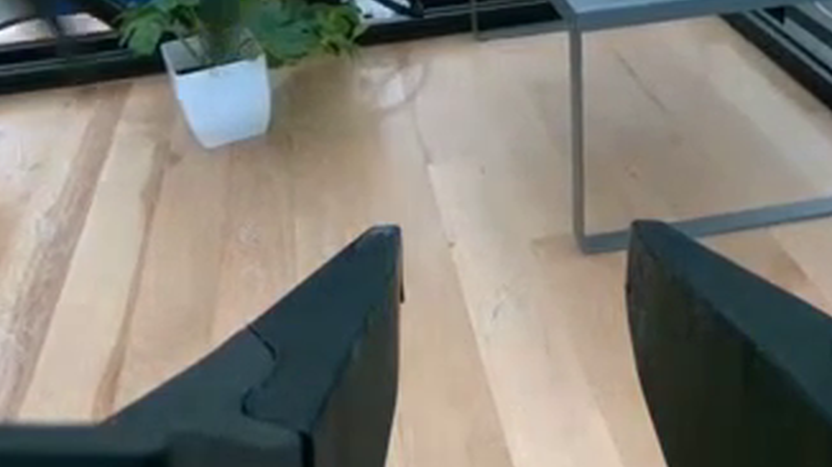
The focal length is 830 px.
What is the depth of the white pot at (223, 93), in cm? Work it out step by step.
Physical size ≈ 6.5 cm
Edge pixels: (178, 98), (266, 73)
Size in pixels = √((266 - 178)² + (98 - 73)²) = 91 px
Depth = focal length · physical size / size in pixels = 830 · 6.5 / 91 = 59.3 cm
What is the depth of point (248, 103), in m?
0.611
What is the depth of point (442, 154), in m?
0.594
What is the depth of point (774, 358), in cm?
6.8
